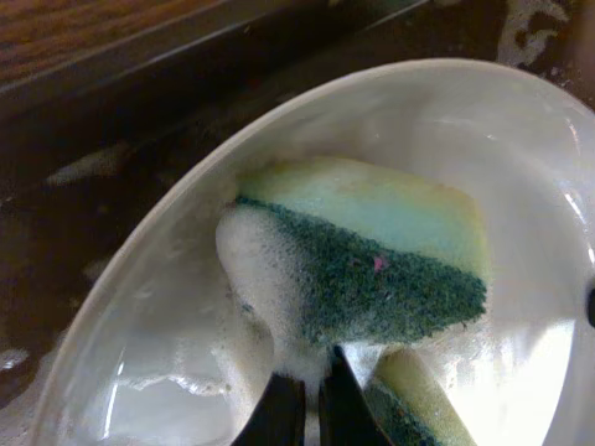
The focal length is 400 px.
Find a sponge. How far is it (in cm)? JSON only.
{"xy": [382, 228], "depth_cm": 8.4}
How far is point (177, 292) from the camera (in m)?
0.09
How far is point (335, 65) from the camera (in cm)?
9.8
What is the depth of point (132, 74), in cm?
8.1
